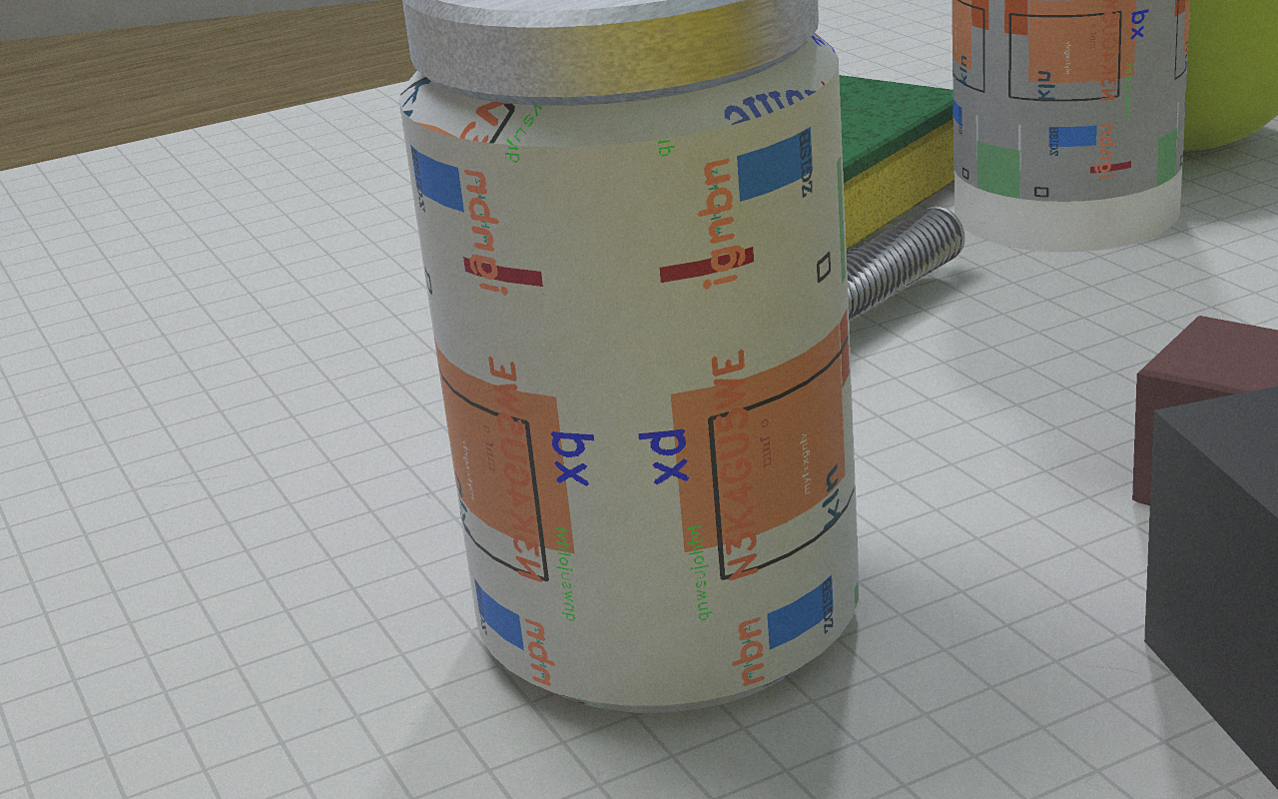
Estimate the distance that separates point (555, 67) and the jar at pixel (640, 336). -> approx 46 mm
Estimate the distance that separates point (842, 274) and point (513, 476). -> approx 67 mm
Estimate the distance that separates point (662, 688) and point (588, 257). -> approx 83 mm
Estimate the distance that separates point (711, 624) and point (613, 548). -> approx 23 mm
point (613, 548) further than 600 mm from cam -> no
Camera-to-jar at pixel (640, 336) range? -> The depth is 300 mm.
